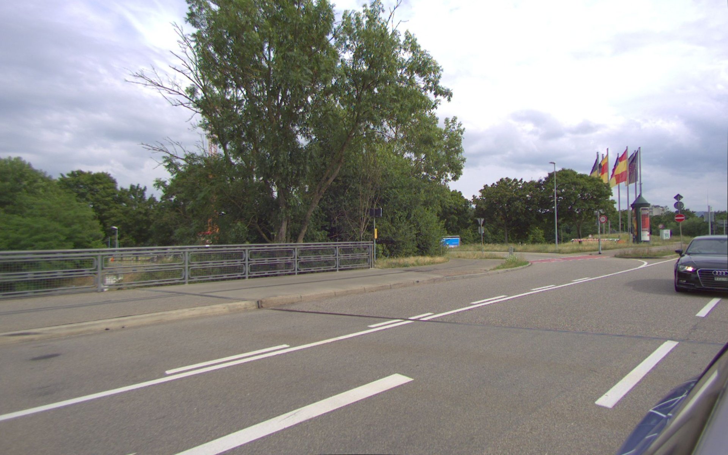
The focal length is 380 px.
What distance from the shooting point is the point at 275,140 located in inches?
436

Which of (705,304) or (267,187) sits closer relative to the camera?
(705,304)

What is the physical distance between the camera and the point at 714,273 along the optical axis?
8662mm

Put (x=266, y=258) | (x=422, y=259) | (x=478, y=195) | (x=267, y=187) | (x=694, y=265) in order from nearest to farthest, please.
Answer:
1. (x=694, y=265)
2. (x=266, y=258)
3. (x=267, y=187)
4. (x=422, y=259)
5. (x=478, y=195)

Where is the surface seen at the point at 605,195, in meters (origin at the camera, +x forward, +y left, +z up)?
(60.28, -39.43, 4.31)

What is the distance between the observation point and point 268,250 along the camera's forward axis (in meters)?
12.2

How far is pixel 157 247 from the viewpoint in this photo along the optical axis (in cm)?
1006

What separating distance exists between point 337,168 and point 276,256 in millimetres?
4574

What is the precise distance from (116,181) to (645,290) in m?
78.1

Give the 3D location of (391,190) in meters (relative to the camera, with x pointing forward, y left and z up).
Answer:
(19.07, -1.64, 1.58)

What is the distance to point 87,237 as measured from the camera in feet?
132

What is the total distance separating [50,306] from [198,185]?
22.3 feet

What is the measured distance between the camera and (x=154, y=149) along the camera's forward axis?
2017 centimetres

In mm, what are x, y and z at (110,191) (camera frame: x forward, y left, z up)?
(63568, 41923, 5164)

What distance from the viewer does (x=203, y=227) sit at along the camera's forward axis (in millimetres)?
14518

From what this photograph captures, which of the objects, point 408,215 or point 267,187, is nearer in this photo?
point 267,187

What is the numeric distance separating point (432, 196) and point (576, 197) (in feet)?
158

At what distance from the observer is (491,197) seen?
218 ft

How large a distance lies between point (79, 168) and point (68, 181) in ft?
9.51

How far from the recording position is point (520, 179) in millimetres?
66956

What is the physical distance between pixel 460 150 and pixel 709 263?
60.9 feet

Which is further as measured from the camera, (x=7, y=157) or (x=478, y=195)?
(x=478, y=195)

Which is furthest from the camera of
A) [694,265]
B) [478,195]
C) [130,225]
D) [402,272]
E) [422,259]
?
[478,195]
